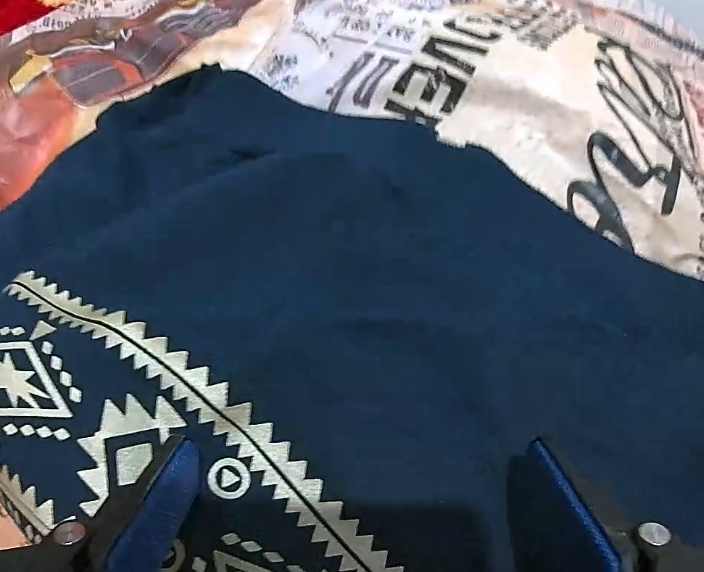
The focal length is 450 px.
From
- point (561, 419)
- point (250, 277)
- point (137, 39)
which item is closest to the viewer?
point (561, 419)

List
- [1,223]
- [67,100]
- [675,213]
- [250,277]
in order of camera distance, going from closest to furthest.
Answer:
[250,277] < [1,223] < [675,213] < [67,100]

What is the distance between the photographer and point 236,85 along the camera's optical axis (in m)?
0.251

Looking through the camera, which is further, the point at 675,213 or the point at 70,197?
the point at 675,213

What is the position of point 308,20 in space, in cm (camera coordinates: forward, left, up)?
(31.3, 3.6, 21.4)

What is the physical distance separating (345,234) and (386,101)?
15.7cm

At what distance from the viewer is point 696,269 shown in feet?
0.682

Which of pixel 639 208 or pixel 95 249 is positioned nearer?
pixel 95 249

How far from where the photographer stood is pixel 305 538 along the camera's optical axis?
9.5cm

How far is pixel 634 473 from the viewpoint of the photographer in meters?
0.106

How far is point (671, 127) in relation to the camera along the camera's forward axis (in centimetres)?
26.2

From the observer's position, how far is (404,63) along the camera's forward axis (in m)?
0.271

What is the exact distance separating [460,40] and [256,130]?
151 millimetres

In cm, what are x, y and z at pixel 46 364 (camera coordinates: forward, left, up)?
(11.0, 9.2, -2.2)

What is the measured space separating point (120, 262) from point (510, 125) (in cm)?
22.6

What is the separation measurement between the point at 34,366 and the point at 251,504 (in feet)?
0.257

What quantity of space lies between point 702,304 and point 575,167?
120 millimetres

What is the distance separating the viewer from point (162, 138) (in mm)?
221

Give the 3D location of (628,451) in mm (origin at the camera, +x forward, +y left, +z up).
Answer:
(111, -85, -49)

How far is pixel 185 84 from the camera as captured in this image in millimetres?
252

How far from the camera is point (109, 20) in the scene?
1.034 ft

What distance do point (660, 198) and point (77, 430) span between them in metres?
0.302

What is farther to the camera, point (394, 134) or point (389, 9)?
point (389, 9)
